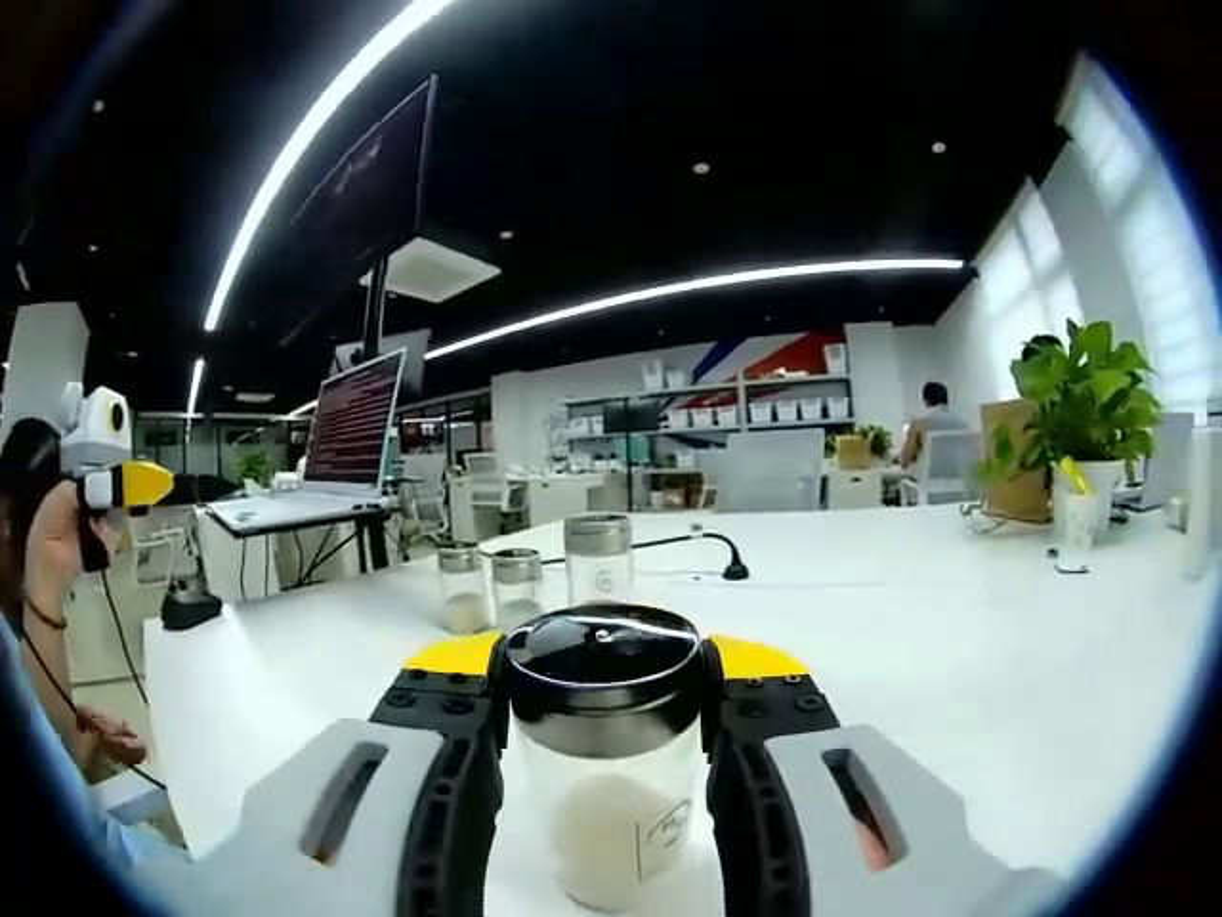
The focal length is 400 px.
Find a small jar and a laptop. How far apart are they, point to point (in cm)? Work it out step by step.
Small jar: at (596, 535), depth ≈ 30.6 cm
Laptop: at (354, 411), depth ≈ 62.8 cm
Offset in the image plane ≈ 47.5 cm
Depth offset = 62.8 - 30.6 = 32.2 cm
Distance = √(offset in the image plane² + depth offset²) = √(47.5² + 32.2²) = 57.4 cm
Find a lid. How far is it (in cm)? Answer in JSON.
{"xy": [604, 677], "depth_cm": 8.5}
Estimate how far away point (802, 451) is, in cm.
141.2
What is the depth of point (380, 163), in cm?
47.7
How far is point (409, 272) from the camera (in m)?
2.834
